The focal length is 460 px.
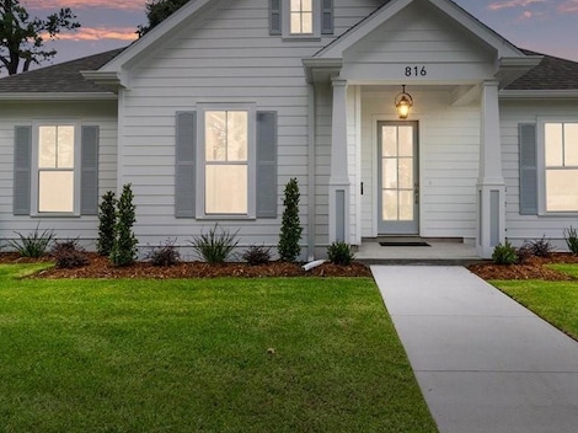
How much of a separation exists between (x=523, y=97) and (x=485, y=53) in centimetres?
216

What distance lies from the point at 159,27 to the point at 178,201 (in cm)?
319

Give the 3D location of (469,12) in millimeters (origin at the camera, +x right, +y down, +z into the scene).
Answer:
(2944, -3328, 7073)

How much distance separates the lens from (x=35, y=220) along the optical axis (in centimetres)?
1016

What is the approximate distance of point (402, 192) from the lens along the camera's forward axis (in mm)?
9870

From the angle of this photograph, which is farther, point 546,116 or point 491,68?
point 546,116

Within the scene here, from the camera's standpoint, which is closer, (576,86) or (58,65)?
(576,86)

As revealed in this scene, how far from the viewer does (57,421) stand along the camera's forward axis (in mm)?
2798

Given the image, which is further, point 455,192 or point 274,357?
point 455,192

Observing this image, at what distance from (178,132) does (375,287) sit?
4.84 meters

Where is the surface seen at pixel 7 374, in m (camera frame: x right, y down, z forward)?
(-1.99, 1.12, 3.54)

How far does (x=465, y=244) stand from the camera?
9464 millimetres

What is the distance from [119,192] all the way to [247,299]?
4460mm

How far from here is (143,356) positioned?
12.6ft

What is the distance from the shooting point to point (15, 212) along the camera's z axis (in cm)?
1018

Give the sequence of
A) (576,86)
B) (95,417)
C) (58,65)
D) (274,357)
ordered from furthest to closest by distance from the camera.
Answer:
(58,65)
(576,86)
(274,357)
(95,417)

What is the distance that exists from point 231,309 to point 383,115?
6185 mm

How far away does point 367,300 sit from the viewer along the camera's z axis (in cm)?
546

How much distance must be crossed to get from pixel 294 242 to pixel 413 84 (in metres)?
3.53

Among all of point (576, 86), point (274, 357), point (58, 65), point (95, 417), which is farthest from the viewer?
point (58, 65)

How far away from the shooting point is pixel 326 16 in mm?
8483

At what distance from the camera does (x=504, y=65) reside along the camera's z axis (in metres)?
7.08

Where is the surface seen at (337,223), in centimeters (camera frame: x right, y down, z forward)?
(83, 11, 771)
